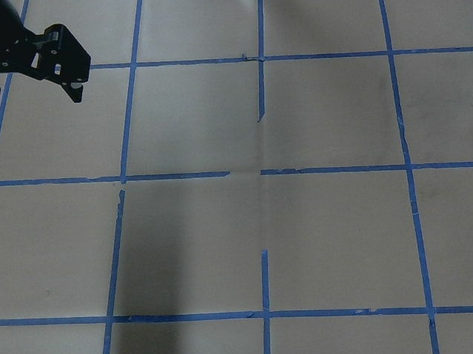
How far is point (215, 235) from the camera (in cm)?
84.1
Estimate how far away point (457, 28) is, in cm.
98.8
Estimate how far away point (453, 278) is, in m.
0.795
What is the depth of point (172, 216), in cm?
86.3
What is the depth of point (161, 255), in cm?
83.4
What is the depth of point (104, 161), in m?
0.908
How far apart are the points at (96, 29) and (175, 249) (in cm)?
49.6
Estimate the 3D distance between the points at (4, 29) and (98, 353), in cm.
51.8
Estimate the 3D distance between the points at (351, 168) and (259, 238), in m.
0.198
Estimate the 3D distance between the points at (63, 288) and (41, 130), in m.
0.304
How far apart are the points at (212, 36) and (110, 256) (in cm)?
46.3
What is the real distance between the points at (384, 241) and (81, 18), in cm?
73.5
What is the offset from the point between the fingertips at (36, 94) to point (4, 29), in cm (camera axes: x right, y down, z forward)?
2.6, -3.2, -12.8
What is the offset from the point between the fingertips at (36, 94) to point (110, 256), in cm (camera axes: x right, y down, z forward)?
0.4, 21.6, 27.7
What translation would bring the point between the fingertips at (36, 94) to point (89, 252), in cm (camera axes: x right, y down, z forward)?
-3.0, 21.0, 28.1
